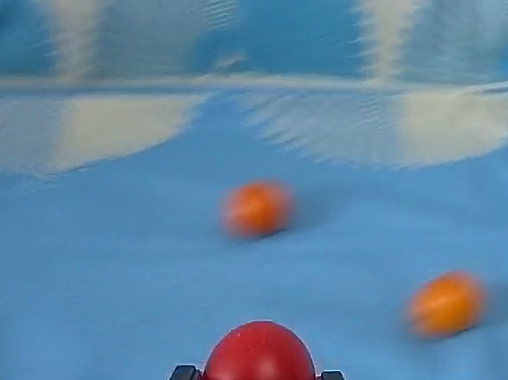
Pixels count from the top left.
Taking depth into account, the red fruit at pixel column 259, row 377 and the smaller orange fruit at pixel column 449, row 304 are two hundred fifty-five millimetres apart.
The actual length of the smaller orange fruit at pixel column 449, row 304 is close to forty-six millimetres.
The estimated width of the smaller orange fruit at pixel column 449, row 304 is thirty-three millimetres.
